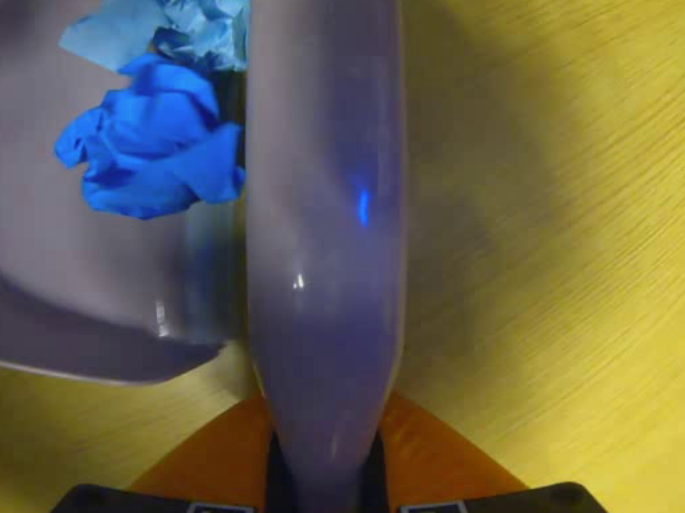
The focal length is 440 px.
In camera coordinates, the spot at (321,488) has a depth of 93 mm.
The distance from the camera to the spot at (410,485) is 82 mm.
Relative to the camera, the spot at (607,245) sits at a depth of 139 mm.
Between the spot at (294,288) and the spot at (493,300), the lens is nearest to the spot at (294,288).
